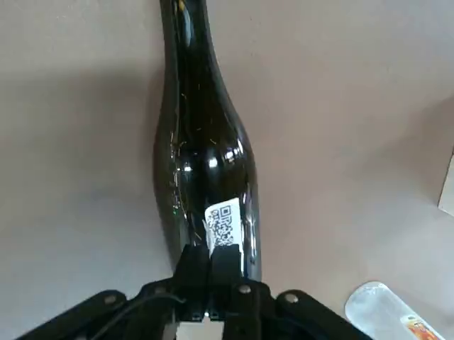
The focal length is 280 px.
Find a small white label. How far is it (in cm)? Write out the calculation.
Location: (223, 224)
Edges: (205, 227), (240, 224)
Size in pixels = √((240 - 205)² + (227 - 224)²) = 35 px
True size ≈ 2.7 cm
Distance from the camera = focal length × true size / size in pixels = 280 × 2.7 / 35 = 21.6 cm
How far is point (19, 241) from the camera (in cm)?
23.7
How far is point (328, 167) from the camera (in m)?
0.330
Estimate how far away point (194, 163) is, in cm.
19.4
